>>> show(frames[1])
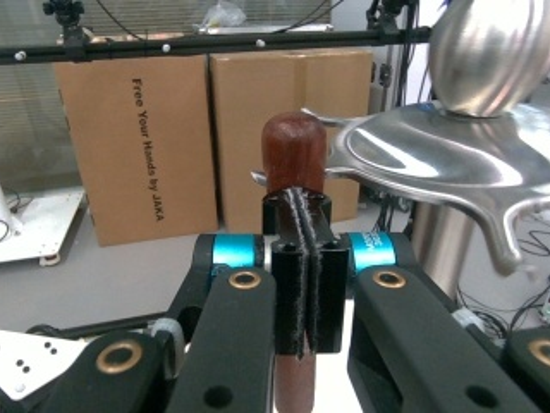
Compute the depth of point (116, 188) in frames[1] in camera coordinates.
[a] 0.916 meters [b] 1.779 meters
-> b
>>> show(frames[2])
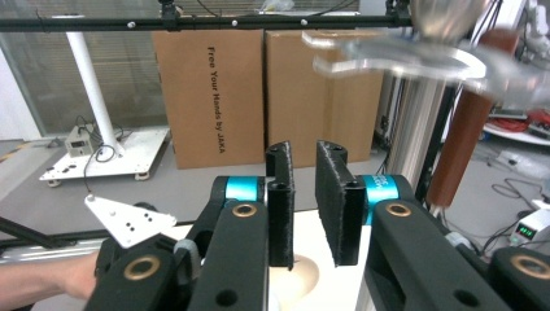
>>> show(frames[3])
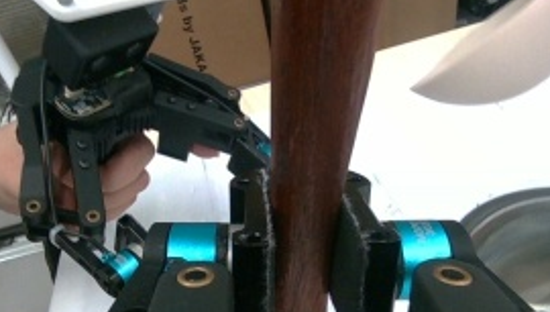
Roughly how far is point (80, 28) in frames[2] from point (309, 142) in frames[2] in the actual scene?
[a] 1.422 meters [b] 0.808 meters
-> a
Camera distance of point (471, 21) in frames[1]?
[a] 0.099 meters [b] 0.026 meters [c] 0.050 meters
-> a
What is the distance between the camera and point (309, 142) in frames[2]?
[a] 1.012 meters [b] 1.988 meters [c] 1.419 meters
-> b
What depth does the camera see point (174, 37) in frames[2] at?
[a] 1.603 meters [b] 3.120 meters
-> a
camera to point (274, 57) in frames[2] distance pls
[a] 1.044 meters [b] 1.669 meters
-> b
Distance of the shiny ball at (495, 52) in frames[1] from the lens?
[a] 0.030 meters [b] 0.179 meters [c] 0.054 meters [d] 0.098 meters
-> d
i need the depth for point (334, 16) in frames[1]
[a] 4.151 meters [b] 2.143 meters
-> b
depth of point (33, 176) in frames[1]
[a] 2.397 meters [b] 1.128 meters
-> a
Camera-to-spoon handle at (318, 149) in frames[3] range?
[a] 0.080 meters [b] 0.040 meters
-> a
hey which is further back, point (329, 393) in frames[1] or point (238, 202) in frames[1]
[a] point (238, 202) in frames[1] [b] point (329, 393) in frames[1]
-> a
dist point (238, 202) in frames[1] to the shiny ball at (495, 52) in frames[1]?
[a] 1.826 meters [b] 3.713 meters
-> a
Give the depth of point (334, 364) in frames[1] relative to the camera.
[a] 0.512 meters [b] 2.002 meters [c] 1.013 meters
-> a
